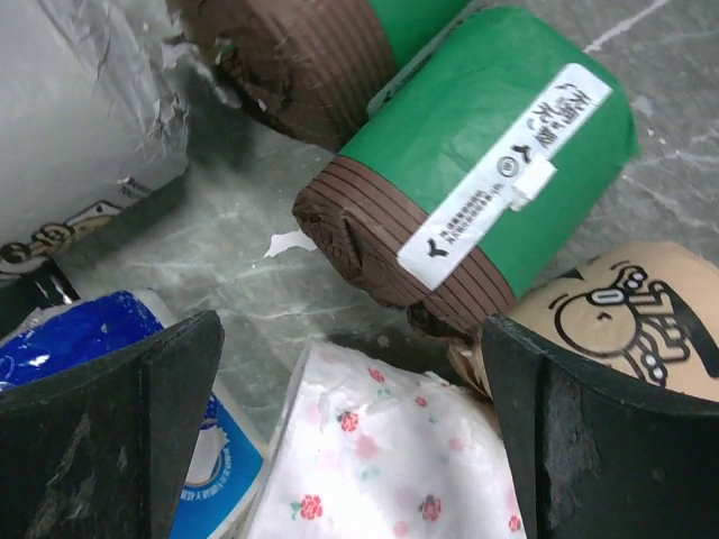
Which side of the tan roll at x=637, y=309 would I tap, right or left as seen in the image, to move it farther from the brown roll at x=357, y=218? -> left
Turn the picture a quarter turn counterclockwise: would the tan roll at x=637, y=309 be below or above the brown roll at x=357, y=218? -> above
